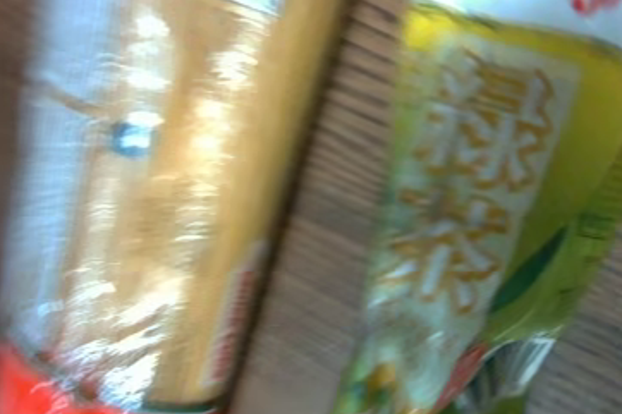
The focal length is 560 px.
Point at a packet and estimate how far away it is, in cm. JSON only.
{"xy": [186, 28], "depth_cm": 13.6}
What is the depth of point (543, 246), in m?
0.105
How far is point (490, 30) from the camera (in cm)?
9.8
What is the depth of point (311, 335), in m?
0.178
